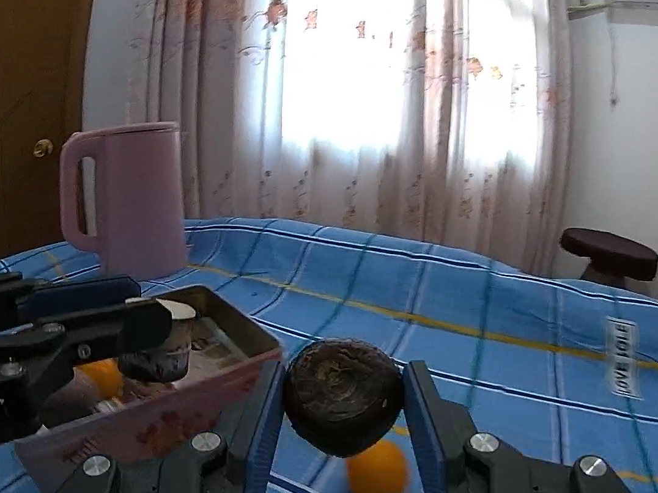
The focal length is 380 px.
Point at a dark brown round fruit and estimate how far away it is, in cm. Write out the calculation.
Pixel: (342, 391)
Edge pixels: (294, 358), (388, 429)
Apparent size = √((388 − 294)² + (429 − 358)²) = 118 px
Actual size ≈ 3.7 cm
Distance = focal length × actual size / apparent size = 380 × 3.7 / 118 = 11.9 cm
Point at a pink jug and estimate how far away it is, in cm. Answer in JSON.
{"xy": [138, 240], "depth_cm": 45.3}
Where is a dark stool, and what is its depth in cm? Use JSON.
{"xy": [613, 256], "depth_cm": 154.1}
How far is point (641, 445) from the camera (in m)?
0.20
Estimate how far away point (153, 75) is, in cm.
85.2
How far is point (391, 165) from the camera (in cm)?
143.9
